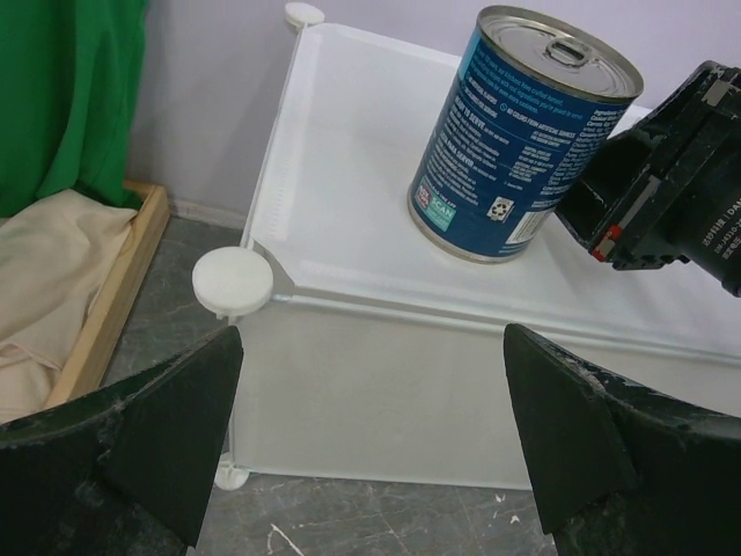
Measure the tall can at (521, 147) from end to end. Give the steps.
Physical span ~ 13.4 cm
Endpoints: (477, 261), (570, 26)
Span in the image = sqrt((570 - 477)**2 + (261 - 26)**2) = 253 px
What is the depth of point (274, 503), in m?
0.436
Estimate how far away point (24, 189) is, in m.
0.464
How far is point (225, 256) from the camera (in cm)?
21.2
